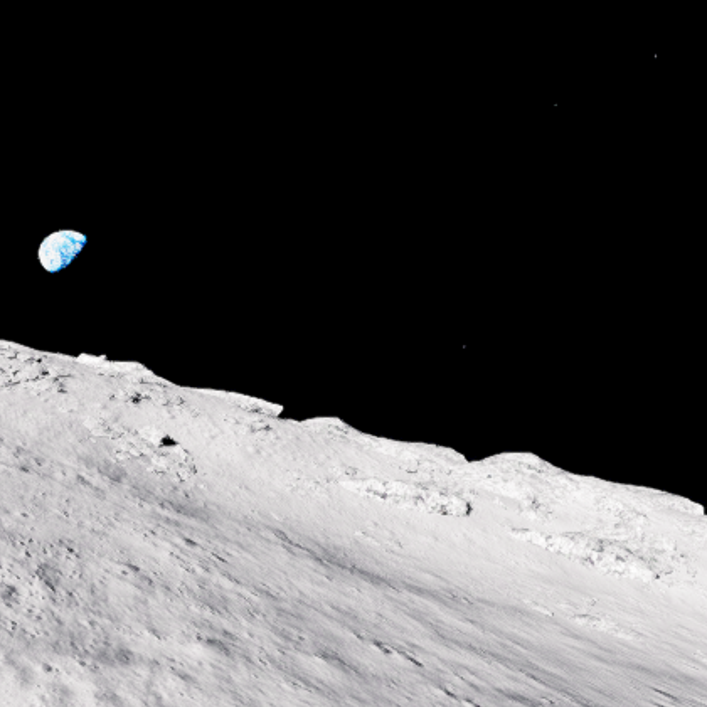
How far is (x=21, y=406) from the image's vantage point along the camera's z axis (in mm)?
41172

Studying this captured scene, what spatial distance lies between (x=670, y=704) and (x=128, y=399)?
45.6m

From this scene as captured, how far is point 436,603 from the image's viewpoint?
101 feet

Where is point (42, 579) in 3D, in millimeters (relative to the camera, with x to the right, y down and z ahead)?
(-10378, 7604, 17212)

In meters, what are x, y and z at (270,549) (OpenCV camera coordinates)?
(-4.84, 11.26, 30.27)

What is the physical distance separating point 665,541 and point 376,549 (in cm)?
2923

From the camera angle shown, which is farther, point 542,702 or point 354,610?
point 354,610

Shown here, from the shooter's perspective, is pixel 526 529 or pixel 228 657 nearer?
pixel 228 657

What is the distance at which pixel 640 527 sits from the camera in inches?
2057

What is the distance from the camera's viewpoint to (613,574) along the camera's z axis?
4530 centimetres

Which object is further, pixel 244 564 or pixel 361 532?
pixel 361 532

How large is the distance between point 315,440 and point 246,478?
54.7ft

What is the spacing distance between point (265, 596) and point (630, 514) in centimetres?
4966

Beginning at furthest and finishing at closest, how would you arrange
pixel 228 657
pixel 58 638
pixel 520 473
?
pixel 520 473 → pixel 228 657 → pixel 58 638

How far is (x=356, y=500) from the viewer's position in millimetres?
48722

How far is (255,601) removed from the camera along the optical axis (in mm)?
20816

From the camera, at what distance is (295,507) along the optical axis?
43.0m

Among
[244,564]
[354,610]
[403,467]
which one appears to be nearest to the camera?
[354,610]

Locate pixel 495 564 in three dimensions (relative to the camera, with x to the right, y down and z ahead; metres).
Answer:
(10.94, 16.71, 42.95)

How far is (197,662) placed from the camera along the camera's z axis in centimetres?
1507

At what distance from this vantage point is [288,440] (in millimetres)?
57664

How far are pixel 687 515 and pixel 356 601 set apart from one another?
50.8 m

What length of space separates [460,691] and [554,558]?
32.3m
